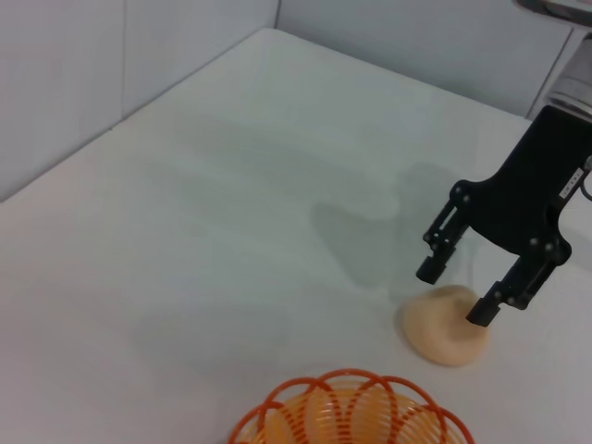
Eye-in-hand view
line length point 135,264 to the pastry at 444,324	0.226 m
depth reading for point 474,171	0.634 m
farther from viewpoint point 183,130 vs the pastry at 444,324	point 183,130
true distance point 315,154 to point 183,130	0.136 m
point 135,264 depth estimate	0.413 m
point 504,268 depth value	0.509 m
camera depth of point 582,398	0.413 m
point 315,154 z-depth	0.585 m
